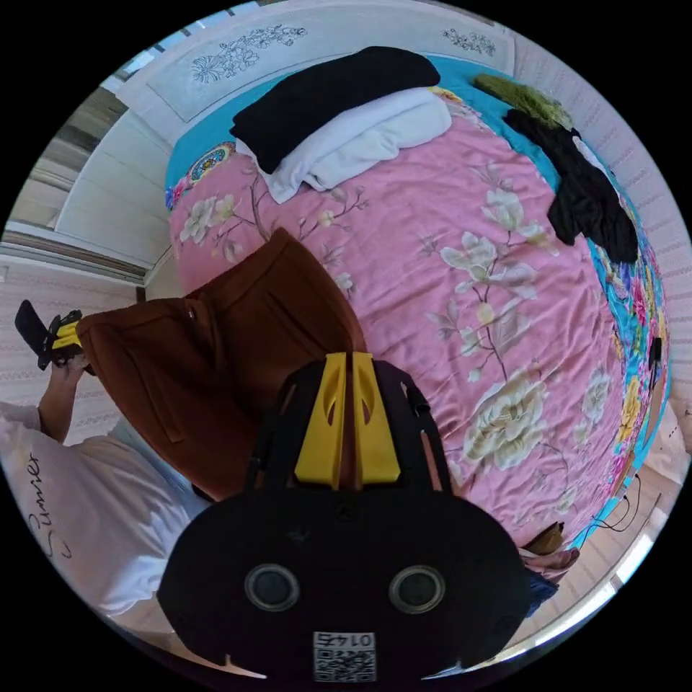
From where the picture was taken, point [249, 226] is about 26.1 centimetres away.
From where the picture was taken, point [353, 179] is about 23.7 centimetres away.
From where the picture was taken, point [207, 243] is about 27.7 centimetres away.
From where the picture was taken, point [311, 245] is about 24.8 centimetres away.
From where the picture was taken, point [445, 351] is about 24.5 centimetres away.
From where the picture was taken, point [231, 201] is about 26.3 centimetres away.
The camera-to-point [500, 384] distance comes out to 23.3 centimetres.
